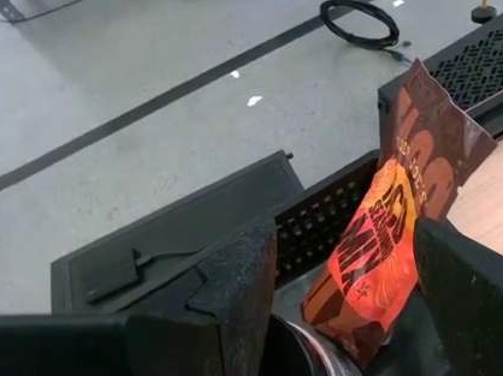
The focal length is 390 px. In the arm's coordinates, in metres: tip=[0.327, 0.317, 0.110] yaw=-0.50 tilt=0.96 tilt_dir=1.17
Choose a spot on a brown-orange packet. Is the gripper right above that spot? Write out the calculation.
Brown-orange packet: pixel (382, 244)
Where the gripper would land: (351, 290)
Gap right in the picture ≈ 0.014 m
Gap up in the picture ≈ 0.016 m
Picture right, in the arm's axes = (cos(yaw), sin(yaw)) = (cos(-0.50), sin(-0.50)) = (0.878, -0.479)
Picture up, in the arm's axes = (-sin(yaw), cos(yaw)) = (0.479, 0.878)
Move = gap right × picture right + gap up × picture up = 0.014 × (0.878, -0.479) + 0.016 × (0.479, 0.878) = (0.020, 0.007) m
Target = tip + move = (0.327, 0.317) + (0.020, 0.007) = (0.347, 0.324) m
Distance to move = √(0.020² + 0.007²) = 0.021 m
Lined up (within 0.02 m)? 0.021 ≥ 0.02, so no
